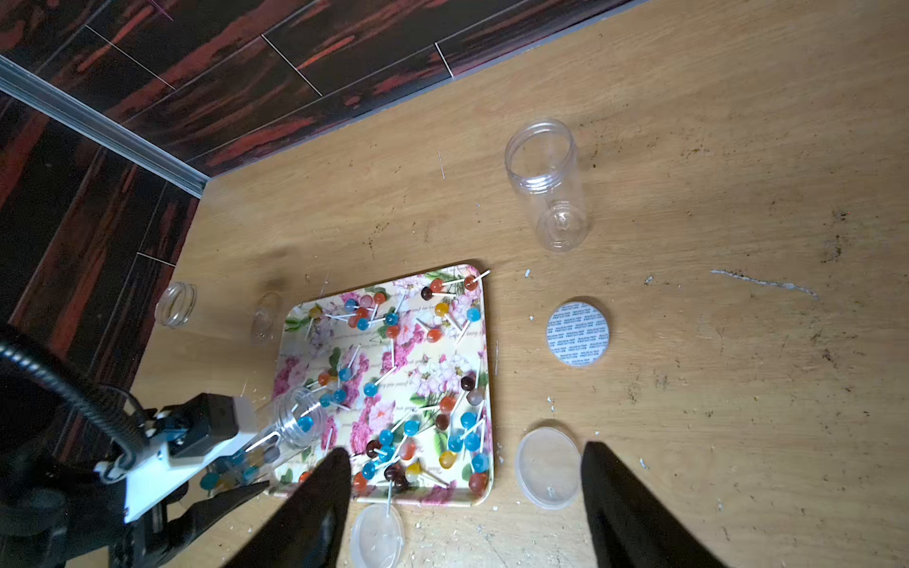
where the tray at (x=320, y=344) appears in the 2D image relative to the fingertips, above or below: above
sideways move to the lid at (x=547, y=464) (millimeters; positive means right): 71
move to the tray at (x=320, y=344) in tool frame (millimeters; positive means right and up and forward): (-187, -167, 274)
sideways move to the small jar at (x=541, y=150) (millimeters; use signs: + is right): 59
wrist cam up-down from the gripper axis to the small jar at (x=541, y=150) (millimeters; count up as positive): 63
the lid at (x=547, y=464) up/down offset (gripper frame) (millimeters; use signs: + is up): -159
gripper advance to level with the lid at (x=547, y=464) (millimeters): 113
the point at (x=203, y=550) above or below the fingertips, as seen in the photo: below
